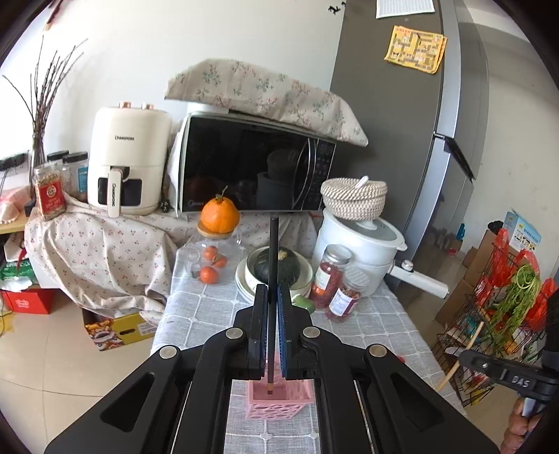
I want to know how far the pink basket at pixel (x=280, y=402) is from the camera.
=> 0.188 m
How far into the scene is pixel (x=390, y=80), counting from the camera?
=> 0.556 m
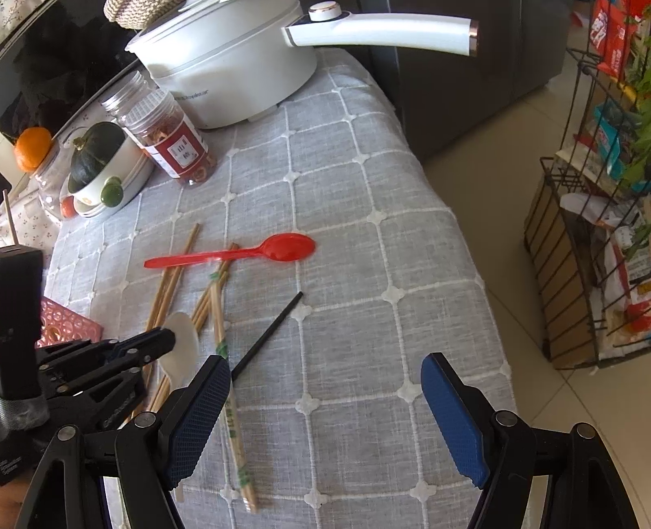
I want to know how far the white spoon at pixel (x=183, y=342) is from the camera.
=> 0.220 m
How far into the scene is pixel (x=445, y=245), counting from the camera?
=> 0.222 m
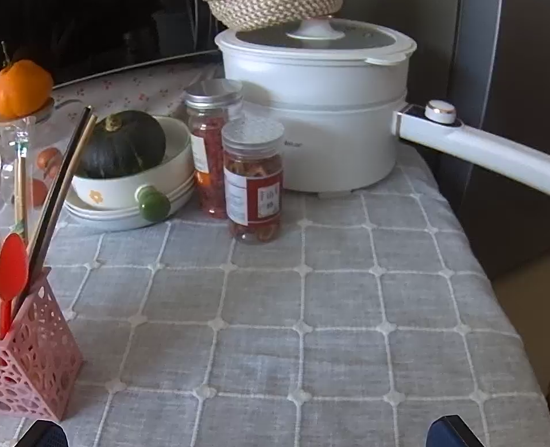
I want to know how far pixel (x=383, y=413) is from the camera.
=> 0.279 m
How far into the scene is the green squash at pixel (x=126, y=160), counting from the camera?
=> 0.428 m
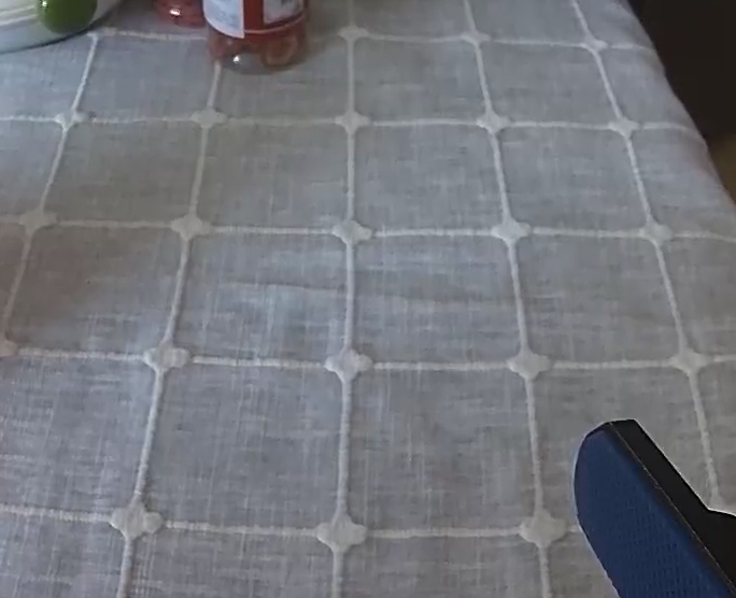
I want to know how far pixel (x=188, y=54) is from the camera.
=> 0.419 m
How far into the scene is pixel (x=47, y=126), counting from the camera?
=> 0.379 m
